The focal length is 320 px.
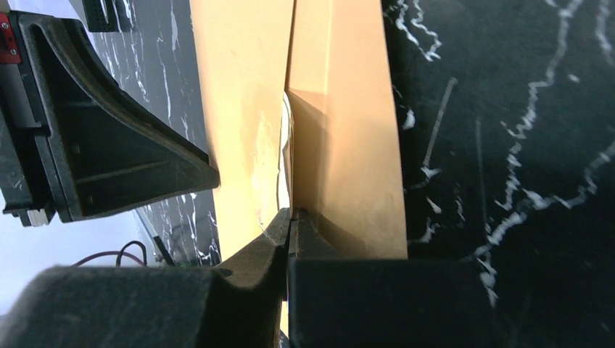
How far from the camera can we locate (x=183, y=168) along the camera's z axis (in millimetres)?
195

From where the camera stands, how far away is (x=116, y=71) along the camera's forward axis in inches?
16.75

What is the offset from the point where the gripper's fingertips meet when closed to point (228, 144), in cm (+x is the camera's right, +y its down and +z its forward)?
(-4.2, -3.8, 4.6)

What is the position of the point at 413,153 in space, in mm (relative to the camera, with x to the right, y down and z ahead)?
(32, -7, 96)

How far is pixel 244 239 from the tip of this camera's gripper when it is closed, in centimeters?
7.6

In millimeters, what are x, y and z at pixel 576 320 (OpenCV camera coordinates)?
(64, 34, 74)

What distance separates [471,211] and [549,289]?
0.083 ft

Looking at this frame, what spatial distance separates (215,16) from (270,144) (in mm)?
76

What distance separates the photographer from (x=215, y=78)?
186 mm

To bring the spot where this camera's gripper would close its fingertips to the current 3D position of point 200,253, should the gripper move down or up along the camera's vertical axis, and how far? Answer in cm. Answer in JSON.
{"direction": "down", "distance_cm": 6.4}

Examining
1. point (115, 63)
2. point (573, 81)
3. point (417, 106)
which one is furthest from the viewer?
point (115, 63)

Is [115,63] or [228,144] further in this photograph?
[115,63]

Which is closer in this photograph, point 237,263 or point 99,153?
point 237,263

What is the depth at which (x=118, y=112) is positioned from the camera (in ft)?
0.527

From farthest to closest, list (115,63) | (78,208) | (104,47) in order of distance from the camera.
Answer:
(104,47)
(115,63)
(78,208)

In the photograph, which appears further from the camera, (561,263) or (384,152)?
(384,152)

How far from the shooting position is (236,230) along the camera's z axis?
0.219m

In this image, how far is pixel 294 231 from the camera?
0.110 m

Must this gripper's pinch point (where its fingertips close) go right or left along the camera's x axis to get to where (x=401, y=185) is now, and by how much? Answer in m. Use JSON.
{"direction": "right", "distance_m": 0.038}

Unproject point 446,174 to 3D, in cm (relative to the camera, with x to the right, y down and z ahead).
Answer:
(3.9, -0.1, 9.0)

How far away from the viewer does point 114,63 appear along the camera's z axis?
0.417 m

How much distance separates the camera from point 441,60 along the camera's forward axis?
82 mm

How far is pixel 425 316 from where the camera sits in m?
0.030

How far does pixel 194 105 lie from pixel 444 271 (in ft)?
0.753

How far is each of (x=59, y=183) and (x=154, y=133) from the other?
0.052m

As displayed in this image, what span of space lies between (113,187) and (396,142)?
0.161 metres

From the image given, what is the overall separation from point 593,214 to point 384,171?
0.175 ft
